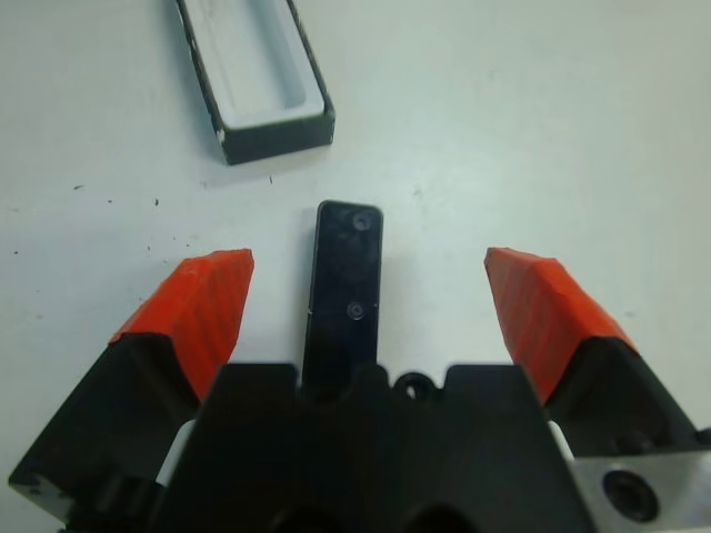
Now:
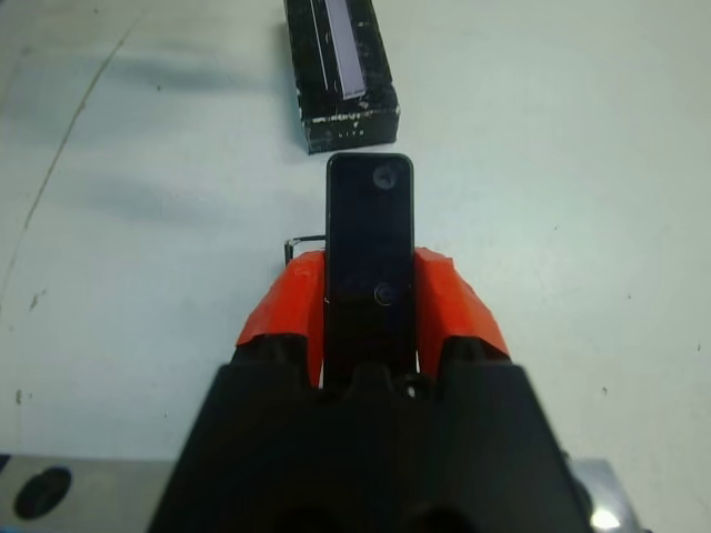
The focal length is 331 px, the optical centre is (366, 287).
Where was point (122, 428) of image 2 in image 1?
[13, 172]
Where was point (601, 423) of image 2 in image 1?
[502, 100]
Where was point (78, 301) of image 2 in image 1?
out of view
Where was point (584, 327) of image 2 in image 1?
[476, 26]
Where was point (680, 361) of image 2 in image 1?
[557, 48]
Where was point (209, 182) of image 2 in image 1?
out of view
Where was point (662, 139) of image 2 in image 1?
out of view
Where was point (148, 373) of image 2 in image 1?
[30, 115]
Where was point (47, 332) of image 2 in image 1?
out of view
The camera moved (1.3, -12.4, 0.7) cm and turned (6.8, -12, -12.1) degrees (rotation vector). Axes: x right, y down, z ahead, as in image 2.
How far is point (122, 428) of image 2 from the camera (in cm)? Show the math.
Match in image 1: (13, 172)
Lens distortion: too large to triangulate
Depth ≈ 15.8 cm
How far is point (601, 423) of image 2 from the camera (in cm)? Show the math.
Match in image 1: (502, 100)
Lens distortion: small
With the camera's turn undone = (502, 100) rotated by (-6.8, 12, 12.1) degrees = (618, 170)
Parallax in y = 170 - 423 = -253 px
Pixels from centre = 170 - 287 = -117 px
Depth = (focal length × move down - pixels from centre × move ahead) / parallax = (331 × (-12.4) - (-117) × 0.7) / (-253) = (-4104.4 - (-81.9)) / (-253) = -4022.5 / (-253) = 15.9 cm
